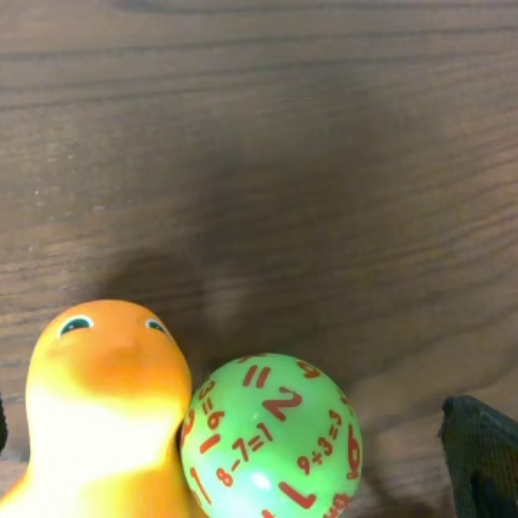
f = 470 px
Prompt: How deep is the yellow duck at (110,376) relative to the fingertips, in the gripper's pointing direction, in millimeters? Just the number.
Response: 51

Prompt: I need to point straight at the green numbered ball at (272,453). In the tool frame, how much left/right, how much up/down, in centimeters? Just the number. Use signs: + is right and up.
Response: 1.7, -4.4

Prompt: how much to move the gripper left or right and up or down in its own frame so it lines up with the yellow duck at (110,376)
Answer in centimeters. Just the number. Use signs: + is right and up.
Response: -3.6, -2.8

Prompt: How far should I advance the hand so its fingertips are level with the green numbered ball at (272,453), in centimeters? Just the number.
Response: 3.4

